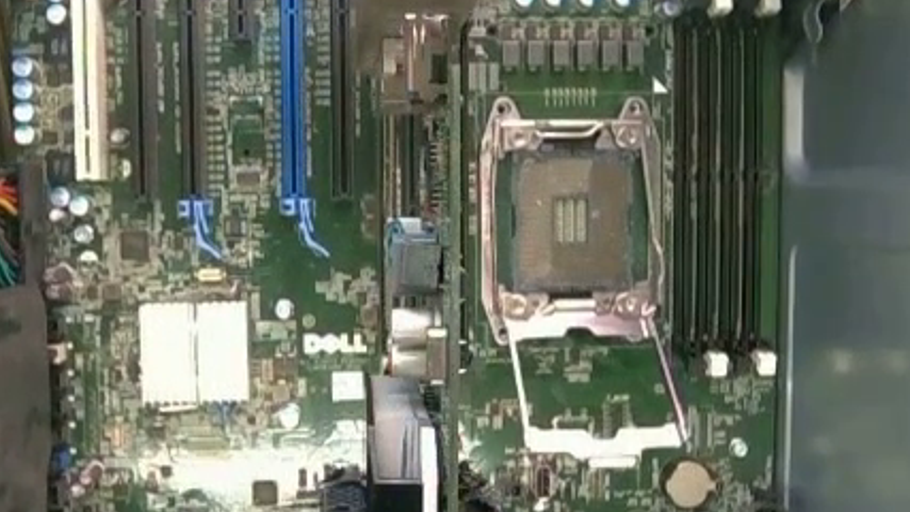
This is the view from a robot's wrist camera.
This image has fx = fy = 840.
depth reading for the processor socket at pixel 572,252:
352 mm
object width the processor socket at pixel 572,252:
75 mm
